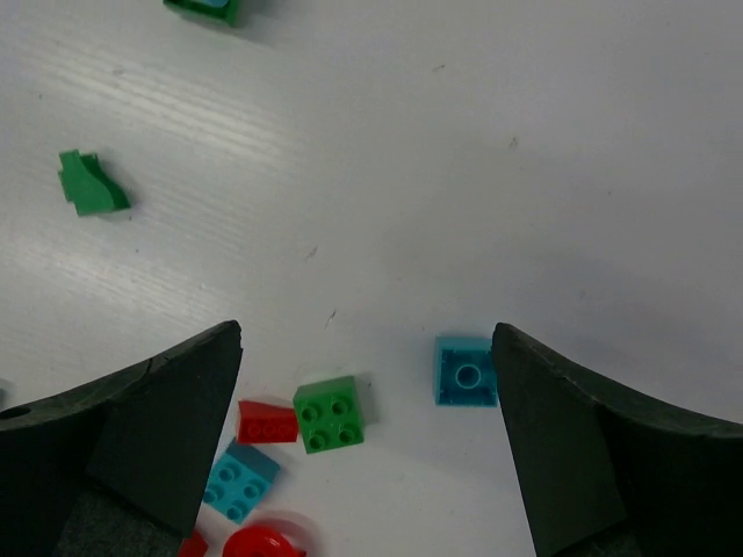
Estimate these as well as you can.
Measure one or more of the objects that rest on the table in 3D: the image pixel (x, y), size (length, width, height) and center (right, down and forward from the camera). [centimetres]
1. green toy block: [329, 413], [3.4, 3.3, 2.2], [-2.2, 7.1, 24.5] cm

